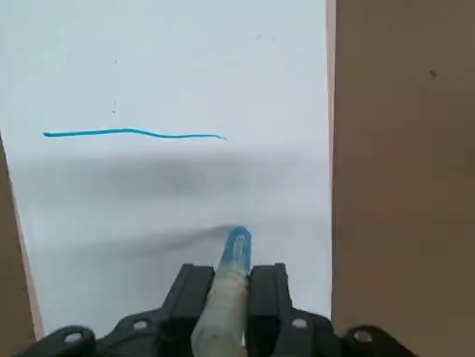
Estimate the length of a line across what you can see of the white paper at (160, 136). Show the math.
Real size: about 21.7 cm
Opposite edges: (1, 138), (328, 134)
Apparent size = sqrt((328 - 1)^2 + (138 - 134)^2) = 327 px
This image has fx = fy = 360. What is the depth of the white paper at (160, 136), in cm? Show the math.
Depth = focal length * real size / apparent size = 360 * 21.7 / 327 = 23.9 cm
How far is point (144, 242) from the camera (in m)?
0.26
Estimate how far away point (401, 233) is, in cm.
30.3
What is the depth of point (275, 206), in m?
0.27
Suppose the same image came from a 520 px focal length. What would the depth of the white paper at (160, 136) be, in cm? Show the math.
Depth = focal length * real size / apparent size = 520 * 21.7 / 327 = 34.5 cm
